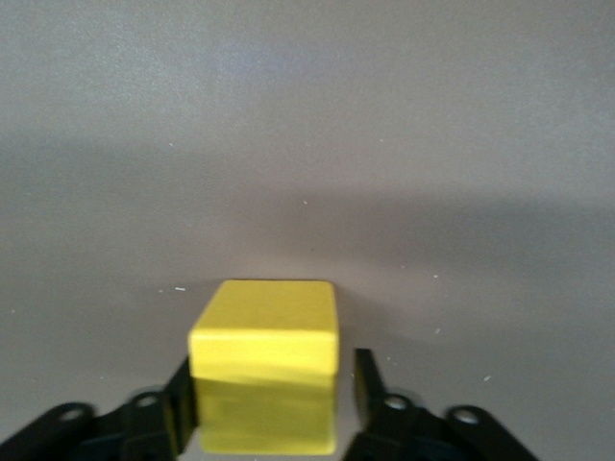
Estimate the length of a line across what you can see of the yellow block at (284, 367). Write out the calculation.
Actual size ≈ 4.9 cm
Opposite edges: (189, 367), (338, 367)
Size in the image = 338 − 189 = 149 px
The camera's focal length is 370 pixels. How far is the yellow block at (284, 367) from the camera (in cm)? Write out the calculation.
Depth = focal length × actual size ÷ size in the image = 370 × 4.9 ÷ 149 = 12.2 cm
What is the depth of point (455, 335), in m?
0.173
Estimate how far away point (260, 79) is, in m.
0.149
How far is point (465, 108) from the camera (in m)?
0.149
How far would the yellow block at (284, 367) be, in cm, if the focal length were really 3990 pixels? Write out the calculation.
Depth = focal length × actual size ÷ size in the image = 3990 × 4.9 ÷ 149 = 131.2 cm
